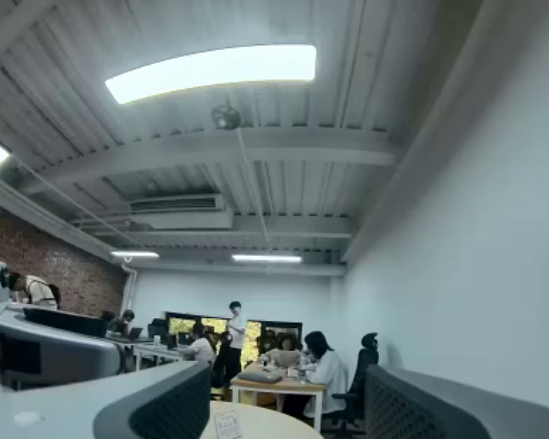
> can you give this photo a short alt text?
people working at desks in an office with a high ceiling
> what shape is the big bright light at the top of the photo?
it's a long, slightly curved rectangle.
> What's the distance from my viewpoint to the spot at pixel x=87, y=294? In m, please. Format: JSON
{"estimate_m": 3.74}
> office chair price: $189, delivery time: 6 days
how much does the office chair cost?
$189
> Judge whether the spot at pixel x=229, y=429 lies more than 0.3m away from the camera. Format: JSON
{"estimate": true}
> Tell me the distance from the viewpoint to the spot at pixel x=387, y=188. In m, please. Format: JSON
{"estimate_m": 1.95}
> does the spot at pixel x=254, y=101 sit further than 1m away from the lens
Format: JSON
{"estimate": true}
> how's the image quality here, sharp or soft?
pretty soft and a bit grainy
